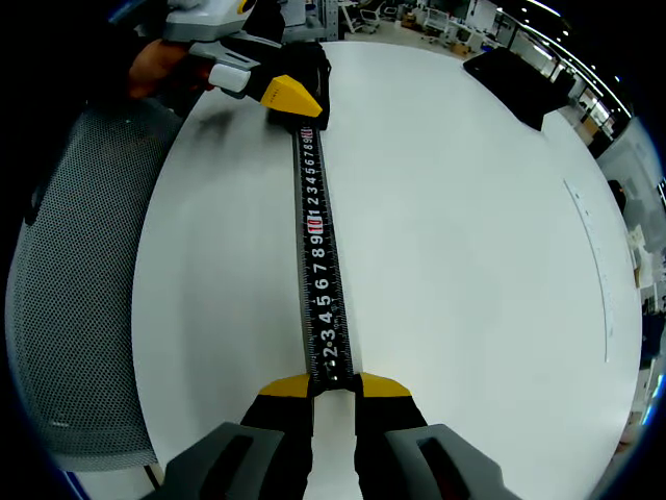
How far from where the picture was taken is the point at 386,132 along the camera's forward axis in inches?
7.39

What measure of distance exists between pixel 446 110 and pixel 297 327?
1.000ft

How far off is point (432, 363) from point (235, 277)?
14.7 centimetres

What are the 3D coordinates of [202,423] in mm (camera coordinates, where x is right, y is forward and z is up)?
(-99, 110, -118)

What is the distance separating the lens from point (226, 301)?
0.139 m

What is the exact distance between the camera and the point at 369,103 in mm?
205

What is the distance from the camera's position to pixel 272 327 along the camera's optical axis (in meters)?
0.134

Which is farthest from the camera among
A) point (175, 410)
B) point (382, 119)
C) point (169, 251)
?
point (382, 119)

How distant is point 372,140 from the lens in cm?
18.4

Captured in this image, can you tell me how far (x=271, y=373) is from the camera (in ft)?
0.411

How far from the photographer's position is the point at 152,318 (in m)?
0.133

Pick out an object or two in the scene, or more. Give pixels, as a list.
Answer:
- grey mesh chair (73, 293)
- case (303, 73)

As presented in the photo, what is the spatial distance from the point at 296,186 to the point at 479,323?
170 mm

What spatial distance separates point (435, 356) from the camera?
0.128m

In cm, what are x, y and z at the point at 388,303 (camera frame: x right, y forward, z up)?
(3.5, 13.9, -2.5)

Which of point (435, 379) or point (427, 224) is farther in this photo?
point (427, 224)

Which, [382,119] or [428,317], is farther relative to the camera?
[382,119]

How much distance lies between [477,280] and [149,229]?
0.971ft
